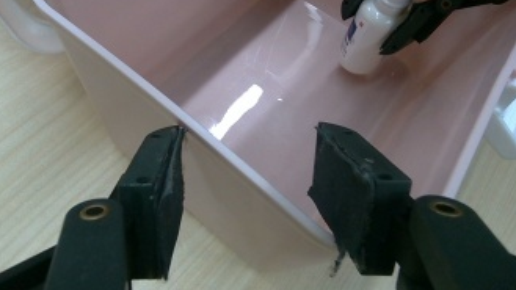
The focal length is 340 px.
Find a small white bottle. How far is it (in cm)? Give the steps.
Location: (380, 16)
Edges: (362, 2), (399, 23)
Size in the image = sqrt((399 - 362)**2 + (23 - 2)**2) = 43 px
Actual size ~ 2.5 cm
Distance from the camera = focal length * actual size / size in the image = 340 * 2.5 / 43 = 19.8 cm
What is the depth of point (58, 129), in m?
0.23
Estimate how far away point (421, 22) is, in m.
0.19
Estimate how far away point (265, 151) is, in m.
0.23
